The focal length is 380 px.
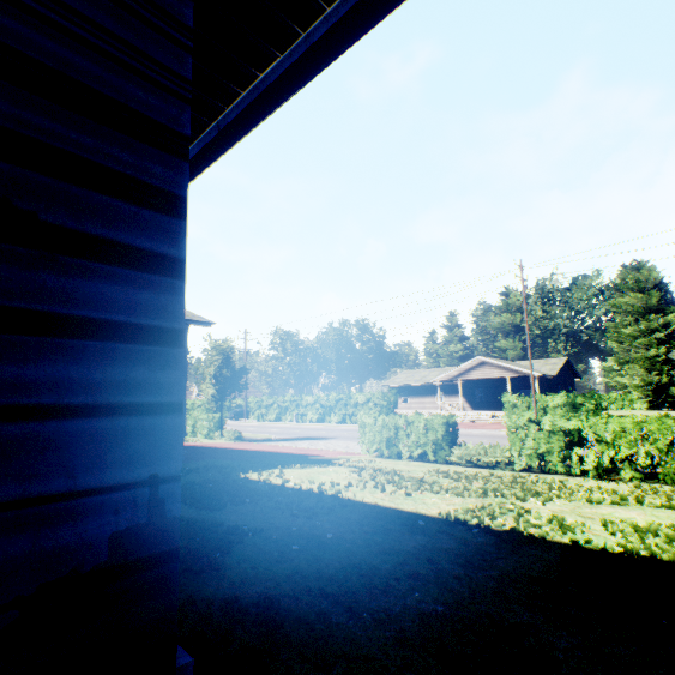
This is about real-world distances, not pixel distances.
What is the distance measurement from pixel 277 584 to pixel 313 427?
113ft

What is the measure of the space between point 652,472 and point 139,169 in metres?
14.3

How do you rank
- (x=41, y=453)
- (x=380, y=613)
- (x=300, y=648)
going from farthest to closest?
(x=380, y=613), (x=300, y=648), (x=41, y=453)

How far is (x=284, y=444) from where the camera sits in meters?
22.3

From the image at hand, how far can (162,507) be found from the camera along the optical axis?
116 centimetres

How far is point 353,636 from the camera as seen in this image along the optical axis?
2663mm

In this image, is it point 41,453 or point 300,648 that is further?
point 300,648

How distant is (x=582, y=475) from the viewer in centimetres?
1198

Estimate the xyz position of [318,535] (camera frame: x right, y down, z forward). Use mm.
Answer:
(-248, 2472, 4710)

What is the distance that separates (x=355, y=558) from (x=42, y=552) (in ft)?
12.1

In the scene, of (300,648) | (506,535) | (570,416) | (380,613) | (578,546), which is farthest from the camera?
(570,416)

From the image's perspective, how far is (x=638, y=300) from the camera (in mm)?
68556

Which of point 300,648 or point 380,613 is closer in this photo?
point 300,648

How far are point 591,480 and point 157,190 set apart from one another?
534 inches

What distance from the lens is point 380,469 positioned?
9.07m

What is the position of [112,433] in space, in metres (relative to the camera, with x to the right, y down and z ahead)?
(-0.66, 0.28, 1.09)

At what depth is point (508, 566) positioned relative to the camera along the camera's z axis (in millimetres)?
3779

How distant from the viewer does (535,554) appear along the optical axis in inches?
160

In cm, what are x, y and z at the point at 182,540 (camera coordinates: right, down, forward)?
(-190, 249, 456)

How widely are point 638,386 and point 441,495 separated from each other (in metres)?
67.0

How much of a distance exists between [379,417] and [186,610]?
13.9 metres

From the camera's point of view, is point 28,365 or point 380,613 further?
point 380,613

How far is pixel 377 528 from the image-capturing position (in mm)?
4957
